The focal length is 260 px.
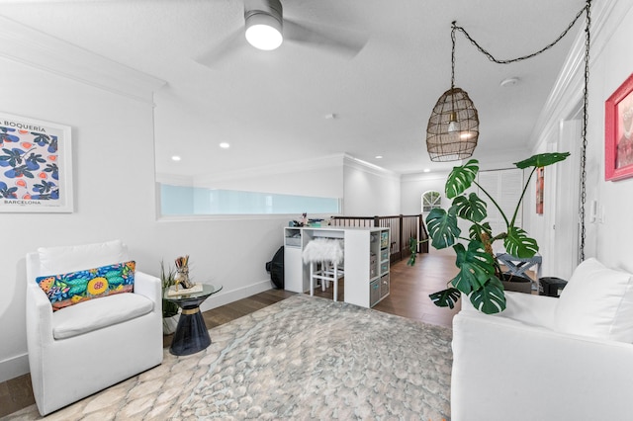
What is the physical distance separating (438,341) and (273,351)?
4.72ft

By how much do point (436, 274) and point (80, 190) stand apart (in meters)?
5.11

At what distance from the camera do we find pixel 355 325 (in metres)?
2.57

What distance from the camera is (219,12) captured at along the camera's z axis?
5.59 ft

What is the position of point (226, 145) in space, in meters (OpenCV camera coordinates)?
(-1.76, -1.28, 5.05)

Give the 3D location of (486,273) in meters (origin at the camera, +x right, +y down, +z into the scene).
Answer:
(0.95, 0.35, 1.44)

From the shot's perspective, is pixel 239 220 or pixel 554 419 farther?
pixel 239 220

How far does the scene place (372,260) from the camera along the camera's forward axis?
3.12 meters

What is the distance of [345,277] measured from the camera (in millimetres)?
3221

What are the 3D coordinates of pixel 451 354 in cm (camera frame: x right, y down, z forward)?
(108, 115, 205)

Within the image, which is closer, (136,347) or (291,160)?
(136,347)

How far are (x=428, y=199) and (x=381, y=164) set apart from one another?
7.53 feet

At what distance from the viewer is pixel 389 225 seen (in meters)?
5.60

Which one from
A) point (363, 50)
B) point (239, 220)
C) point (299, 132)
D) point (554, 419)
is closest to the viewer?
point (554, 419)

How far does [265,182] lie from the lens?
706cm

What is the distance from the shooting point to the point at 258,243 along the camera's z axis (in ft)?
12.0

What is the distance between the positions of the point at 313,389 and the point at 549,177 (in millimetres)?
3872

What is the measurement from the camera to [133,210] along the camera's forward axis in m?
2.47

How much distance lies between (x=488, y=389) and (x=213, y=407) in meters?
1.48

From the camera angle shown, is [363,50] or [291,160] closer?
[363,50]

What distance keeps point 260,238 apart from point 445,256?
509cm

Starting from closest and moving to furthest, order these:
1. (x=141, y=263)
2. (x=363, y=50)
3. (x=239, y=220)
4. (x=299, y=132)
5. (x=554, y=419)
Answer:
1. (x=554, y=419)
2. (x=363, y=50)
3. (x=141, y=263)
4. (x=239, y=220)
5. (x=299, y=132)

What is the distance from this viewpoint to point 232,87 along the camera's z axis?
2742 mm
